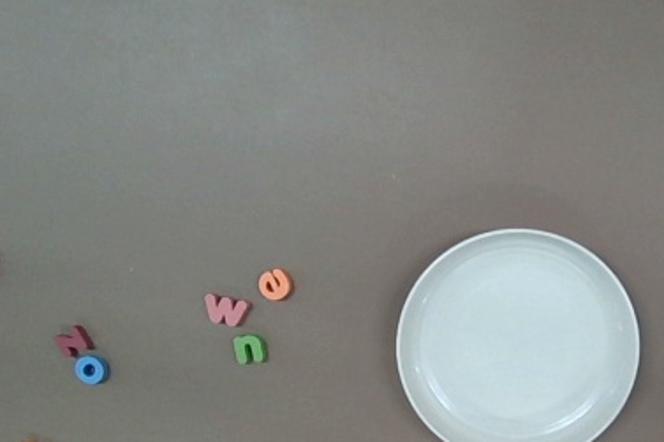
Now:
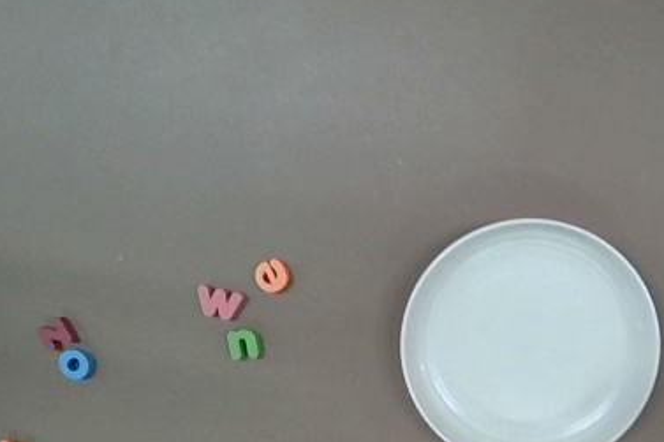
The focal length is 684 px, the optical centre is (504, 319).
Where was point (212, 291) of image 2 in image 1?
[218, 299]
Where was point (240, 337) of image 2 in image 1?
[246, 342]
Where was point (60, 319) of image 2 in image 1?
[76, 327]
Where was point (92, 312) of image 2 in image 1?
[106, 321]
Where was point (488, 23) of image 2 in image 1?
[474, 46]
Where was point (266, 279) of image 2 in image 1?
[270, 287]
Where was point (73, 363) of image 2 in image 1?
[88, 369]
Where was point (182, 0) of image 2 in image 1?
[186, 27]
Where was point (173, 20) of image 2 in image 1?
[178, 45]
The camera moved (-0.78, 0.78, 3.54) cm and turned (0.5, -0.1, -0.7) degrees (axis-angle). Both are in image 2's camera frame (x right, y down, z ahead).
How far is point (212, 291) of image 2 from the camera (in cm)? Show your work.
Same point in image 1: (218, 299)
Lens distortion: small
With the camera's turn undone = (218, 299) rotated by (-0.5, 0.1, 0.7) degrees = (220, 302)
Shift in y = 302 - 291 = 11 px
Pixels from centre = 302 - 319 = -17 px
Depth = (focal length * move down - pixels from centre * move ahead) / shift = (684 * 0.78 - (-17) * 3.54) / 11 = (533.52 - (-60.18)) / 11 = 593.7 / 11 = 54.0 cm
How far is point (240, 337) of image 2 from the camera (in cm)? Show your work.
Same point in image 1: (246, 342)
Lens distortion: small
With the camera's turn undone = (246, 342) rotated by (-0.5, 0.1, 0.7) degrees = (247, 345)
Shift in y = 345 - 337 = 8 px, too small to triangulate
Depth by eye: about 54.7 cm
